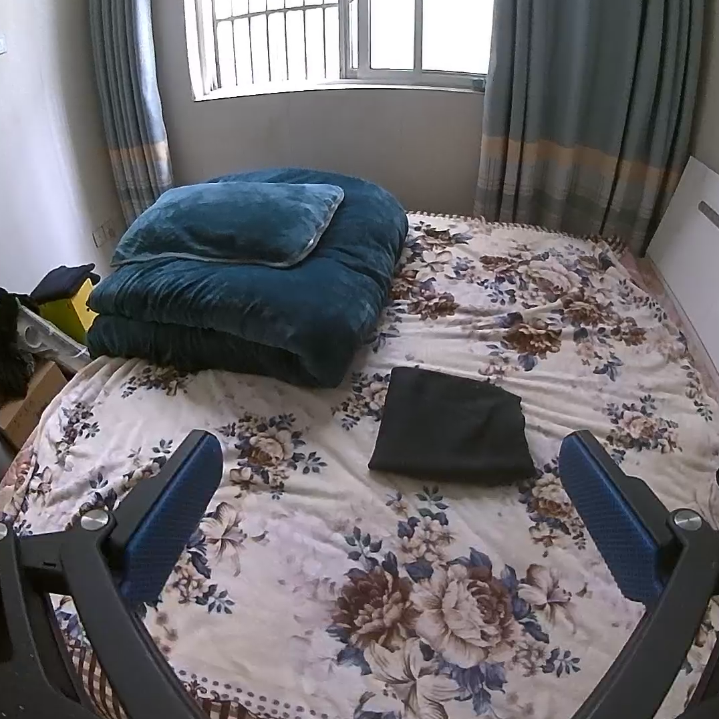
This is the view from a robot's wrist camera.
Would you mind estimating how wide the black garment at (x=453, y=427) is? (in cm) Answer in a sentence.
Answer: The width across the black garment at (x=453, y=427) works out to 29.4 cm.
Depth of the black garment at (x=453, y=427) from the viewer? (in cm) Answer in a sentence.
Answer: Measured from the camera, the black garment at (x=453, y=427) is 75.9 cm away.
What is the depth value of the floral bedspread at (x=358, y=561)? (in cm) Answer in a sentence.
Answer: The floral bedspread at (x=358, y=561) has a depth from the camera of 57.6 cm.
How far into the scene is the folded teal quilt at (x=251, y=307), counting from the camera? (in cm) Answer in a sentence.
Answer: Along the camera's viewing axis, the folded teal quilt at (x=251, y=307) is 81.8 cm out.
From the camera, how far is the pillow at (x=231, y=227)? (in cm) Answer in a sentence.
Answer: The distance between the lens and the pillow at (x=231, y=227) is 97.6 cm.
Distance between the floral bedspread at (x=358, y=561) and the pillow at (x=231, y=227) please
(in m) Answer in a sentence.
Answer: Going straight from the floral bedspread at (x=358, y=561) to the pillow at (x=231, y=227) covers 0.830 m.
